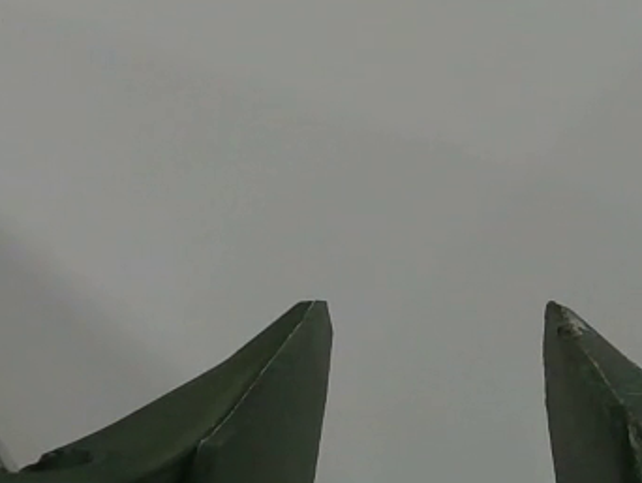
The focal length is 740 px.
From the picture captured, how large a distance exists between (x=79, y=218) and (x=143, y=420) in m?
0.497

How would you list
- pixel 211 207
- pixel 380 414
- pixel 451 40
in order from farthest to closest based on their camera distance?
1. pixel 380 414
2. pixel 211 207
3. pixel 451 40

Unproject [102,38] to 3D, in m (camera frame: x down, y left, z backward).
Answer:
(-0.141, 0.150, -0.531)

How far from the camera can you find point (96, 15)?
52.7 centimetres

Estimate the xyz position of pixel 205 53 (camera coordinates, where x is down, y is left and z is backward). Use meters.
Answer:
(-0.132, 0.080, -0.530)

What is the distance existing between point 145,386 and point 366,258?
201mm

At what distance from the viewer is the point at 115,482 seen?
0.065m

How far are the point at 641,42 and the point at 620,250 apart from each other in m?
0.161

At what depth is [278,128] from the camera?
54.0 centimetres

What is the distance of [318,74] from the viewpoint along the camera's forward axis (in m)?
0.529

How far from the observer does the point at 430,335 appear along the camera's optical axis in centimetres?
57.9

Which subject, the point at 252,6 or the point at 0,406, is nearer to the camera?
the point at 252,6

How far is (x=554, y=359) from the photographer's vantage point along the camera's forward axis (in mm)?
127

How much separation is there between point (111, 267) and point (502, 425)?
333 mm

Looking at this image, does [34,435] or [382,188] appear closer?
[382,188]

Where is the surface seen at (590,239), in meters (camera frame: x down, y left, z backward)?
(-0.001, -0.211, -0.554)

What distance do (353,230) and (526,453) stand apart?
24.3cm

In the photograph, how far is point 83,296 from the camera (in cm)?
58.0

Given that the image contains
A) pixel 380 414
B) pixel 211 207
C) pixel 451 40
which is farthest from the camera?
pixel 380 414

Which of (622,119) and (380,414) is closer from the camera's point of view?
(622,119)

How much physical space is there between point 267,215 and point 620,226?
27.3 cm

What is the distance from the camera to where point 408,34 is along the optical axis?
1.711ft

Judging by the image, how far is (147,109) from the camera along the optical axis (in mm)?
541
